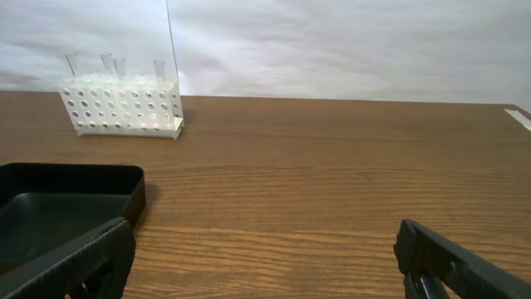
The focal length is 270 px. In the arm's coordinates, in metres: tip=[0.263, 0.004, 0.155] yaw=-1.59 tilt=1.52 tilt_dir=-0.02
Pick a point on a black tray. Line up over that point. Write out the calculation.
Black tray: at (61, 198)
Spot straight below the gripper: below the image
Offset right in the image: about -0.256 m
Offset up in the image: about 0.186 m
Image right, in the arm's axes = (cos(yaw), sin(yaw)) = (cos(-1.59), sin(-1.59)) = (-0.019, -1.000)
Image up, in the arm's axes = (-sin(yaw), cos(yaw)) = (1.000, -0.019)
Move = offset right * image right + offset up * image up = -0.256 * (-0.019, -1.000) + 0.186 * (1.000, -0.019) = (0.191, 0.252) m
Target = tip + move = (0.263, 0.004) + (0.191, 0.252) = (0.454, 0.256) m
Length of the move = sqrt(0.191^2 + 0.252^2) = 0.316 m
Lined up before moving (within 0.02 m)? 0.316 >= 0.02, so no
